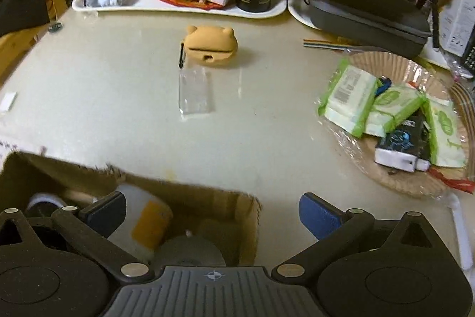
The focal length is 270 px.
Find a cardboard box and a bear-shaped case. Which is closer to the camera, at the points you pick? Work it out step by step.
Cardboard box: at (245, 203), depth ≈ 18.9 cm
Bear-shaped case: at (211, 40), depth ≈ 31.8 cm
Comparison: 18.9 < 31.8
Closer to the camera: cardboard box
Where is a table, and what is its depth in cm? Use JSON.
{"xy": [110, 83], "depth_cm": 34.7}
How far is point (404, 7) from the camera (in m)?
0.309
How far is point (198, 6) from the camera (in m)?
0.416
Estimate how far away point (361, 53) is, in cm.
32.6
